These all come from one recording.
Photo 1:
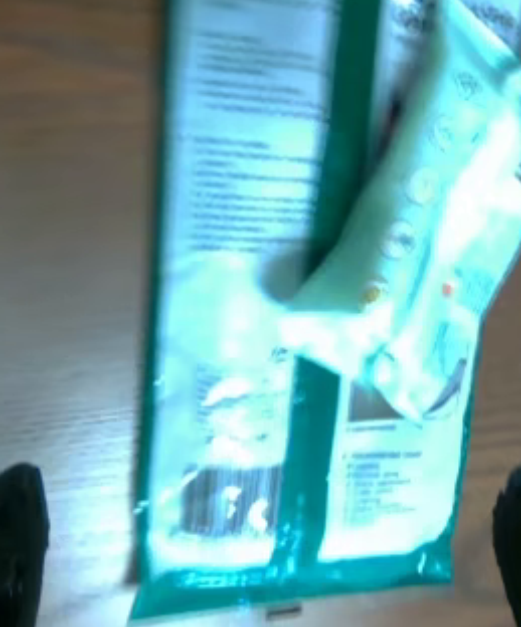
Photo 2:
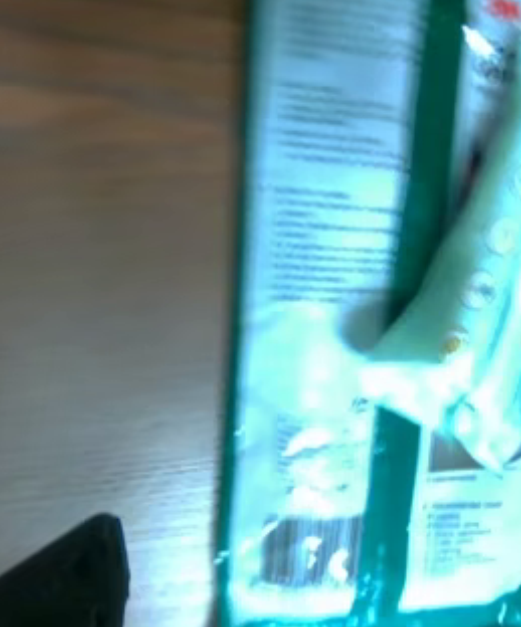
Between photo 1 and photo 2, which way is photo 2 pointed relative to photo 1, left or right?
left
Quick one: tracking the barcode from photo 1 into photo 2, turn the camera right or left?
right
